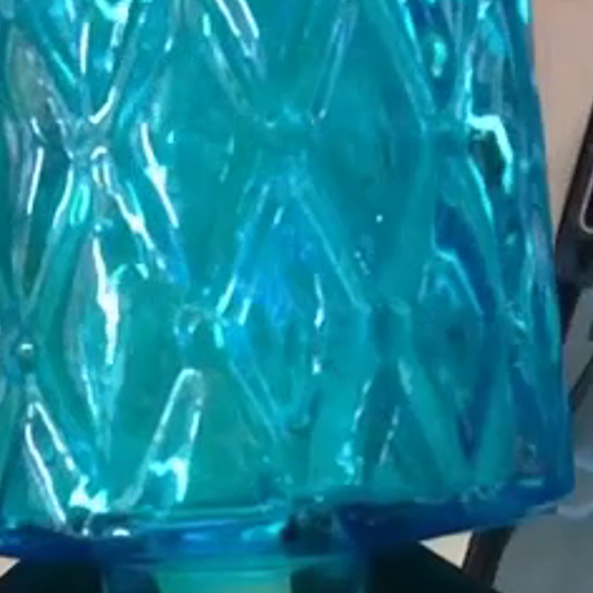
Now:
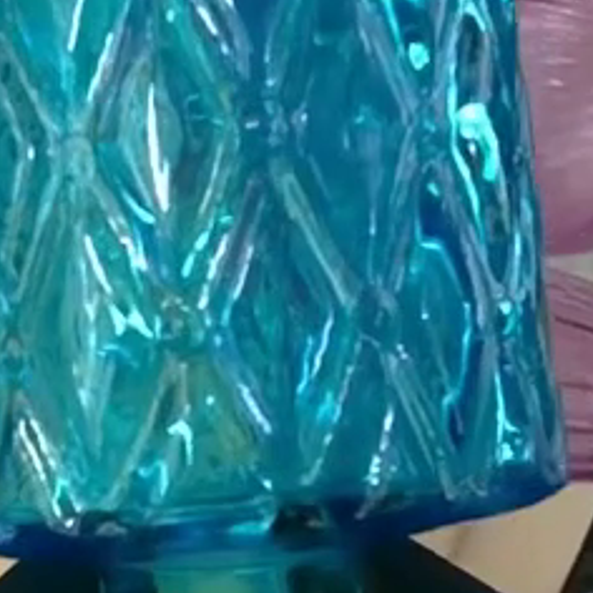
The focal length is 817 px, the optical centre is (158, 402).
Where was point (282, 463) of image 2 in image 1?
moved
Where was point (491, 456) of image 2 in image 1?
moved
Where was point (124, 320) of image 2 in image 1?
moved
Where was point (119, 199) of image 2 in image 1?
moved
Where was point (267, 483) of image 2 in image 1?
moved
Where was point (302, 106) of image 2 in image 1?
moved
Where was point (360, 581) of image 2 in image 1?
on the gripper
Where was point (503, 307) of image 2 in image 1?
moved
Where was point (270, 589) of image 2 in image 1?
moved
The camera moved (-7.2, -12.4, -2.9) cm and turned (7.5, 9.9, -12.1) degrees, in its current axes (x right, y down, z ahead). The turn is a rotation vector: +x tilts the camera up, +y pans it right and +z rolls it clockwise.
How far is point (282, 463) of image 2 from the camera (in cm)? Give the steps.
Same point in image 1: it moved, so can't triangulate
Estimated depth ≈ 6.9 cm
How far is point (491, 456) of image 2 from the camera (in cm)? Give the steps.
Same point in image 1: it moved, so can't triangulate
Estimated depth ≈ 7.5 cm
